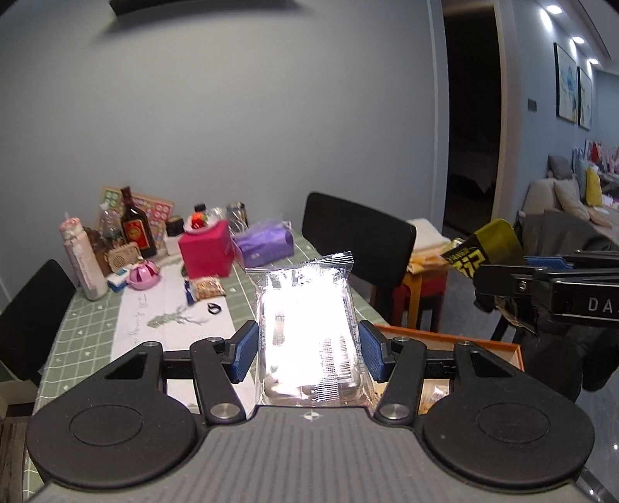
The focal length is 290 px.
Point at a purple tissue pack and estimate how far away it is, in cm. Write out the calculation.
Pixel: (267, 242)
Endpoints: (235, 253), (291, 233)
Size in pixels = sqrt((291 - 235)^2 + (253 - 233)^2) = 59 px
Actual size: about 15.6 cm
Depth = focal length * actual size / size in pixels = 290 * 15.6 / 59 = 76.7 cm
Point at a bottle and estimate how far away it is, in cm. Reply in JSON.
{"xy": [136, 226], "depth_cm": 79.9}
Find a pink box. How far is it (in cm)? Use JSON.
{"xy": [207, 252], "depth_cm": 68.0}
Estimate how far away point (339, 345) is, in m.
0.139
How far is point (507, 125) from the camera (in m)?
1.619
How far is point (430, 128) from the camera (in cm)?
115.9
